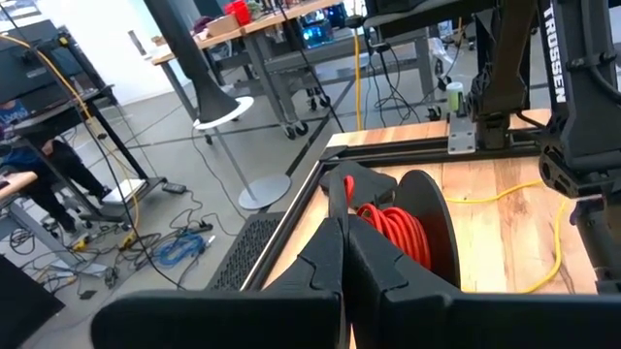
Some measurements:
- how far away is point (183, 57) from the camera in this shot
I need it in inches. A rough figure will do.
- ~66 inches
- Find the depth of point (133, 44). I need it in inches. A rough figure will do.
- ~207 inches
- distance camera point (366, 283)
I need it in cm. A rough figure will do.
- ~7 centimetres
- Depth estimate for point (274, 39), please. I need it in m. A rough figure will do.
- ~2.55 metres
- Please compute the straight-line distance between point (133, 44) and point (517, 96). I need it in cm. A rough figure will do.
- ~619 centimetres
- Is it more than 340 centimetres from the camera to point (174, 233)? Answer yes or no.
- no
